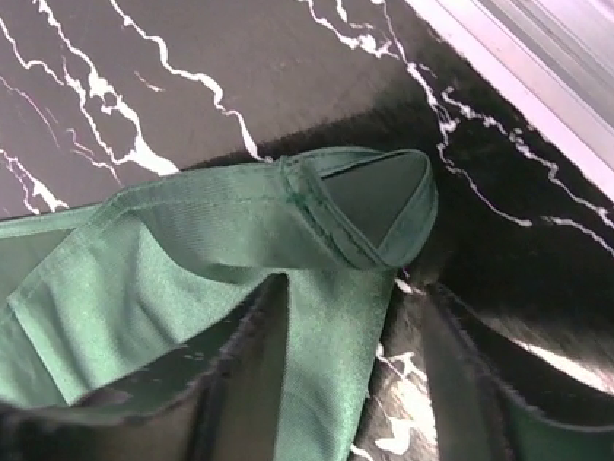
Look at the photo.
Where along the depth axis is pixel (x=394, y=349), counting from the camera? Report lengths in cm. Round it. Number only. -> 16
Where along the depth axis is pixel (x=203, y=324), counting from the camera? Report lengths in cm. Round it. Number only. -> 20
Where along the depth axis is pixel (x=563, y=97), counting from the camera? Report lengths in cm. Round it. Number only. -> 12
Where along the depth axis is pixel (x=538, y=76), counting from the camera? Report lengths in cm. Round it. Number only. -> 12
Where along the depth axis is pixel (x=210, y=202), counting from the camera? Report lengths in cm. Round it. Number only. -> 17
